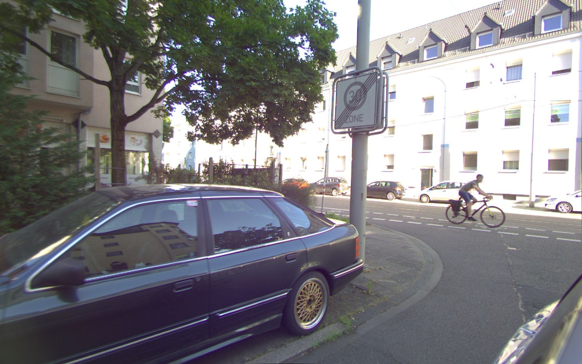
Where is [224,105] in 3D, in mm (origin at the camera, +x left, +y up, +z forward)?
(1290, 1432, 6154)

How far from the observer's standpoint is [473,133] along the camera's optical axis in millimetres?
22788

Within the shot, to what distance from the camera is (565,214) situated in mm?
14279

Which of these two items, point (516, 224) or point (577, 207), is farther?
point (577, 207)

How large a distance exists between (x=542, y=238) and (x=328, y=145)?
6.76 m

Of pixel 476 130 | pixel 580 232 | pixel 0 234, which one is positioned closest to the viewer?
pixel 0 234

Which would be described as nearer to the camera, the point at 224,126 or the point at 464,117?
the point at 224,126

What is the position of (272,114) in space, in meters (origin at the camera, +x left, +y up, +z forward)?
(0.38, 1.62, 7.95)

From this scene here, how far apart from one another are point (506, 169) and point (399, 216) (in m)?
14.6

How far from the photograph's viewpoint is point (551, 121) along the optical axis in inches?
780

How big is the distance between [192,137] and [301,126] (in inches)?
157

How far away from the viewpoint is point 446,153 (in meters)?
24.1

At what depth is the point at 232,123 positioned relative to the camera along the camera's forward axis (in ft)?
38.2

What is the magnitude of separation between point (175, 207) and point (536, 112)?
77.7 ft

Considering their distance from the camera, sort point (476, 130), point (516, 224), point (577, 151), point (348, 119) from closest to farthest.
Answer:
point (348, 119)
point (516, 224)
point (577, 151)
point (476, 130)

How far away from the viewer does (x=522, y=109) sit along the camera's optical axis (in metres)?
21.3

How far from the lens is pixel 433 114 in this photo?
81.3 feet

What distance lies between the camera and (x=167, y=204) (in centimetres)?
227

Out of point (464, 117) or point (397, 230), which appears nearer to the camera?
point (397, 230)

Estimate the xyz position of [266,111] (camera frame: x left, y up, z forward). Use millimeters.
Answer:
(570, 1773, 8243)

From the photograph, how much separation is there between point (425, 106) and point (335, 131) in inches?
936

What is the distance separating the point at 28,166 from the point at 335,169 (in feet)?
91.2

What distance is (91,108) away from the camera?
12.2 m
